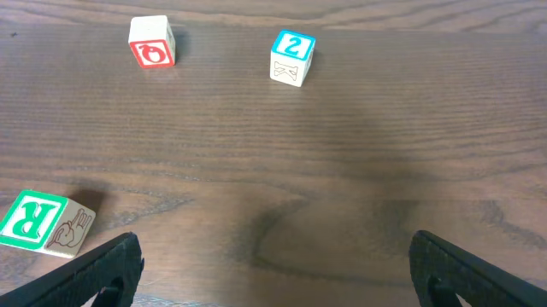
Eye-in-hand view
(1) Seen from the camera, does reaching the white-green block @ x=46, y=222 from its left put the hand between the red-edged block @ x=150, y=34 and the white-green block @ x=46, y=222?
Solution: no
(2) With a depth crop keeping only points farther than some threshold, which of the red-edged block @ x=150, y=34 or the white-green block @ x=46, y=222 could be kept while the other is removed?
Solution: the red-edged block
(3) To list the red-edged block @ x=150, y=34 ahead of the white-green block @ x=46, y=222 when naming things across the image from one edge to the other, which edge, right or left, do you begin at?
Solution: right
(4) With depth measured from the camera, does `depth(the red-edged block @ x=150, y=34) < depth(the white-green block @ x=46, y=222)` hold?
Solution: no
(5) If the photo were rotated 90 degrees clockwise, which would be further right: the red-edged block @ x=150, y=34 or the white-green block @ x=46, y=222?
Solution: the red-edged block
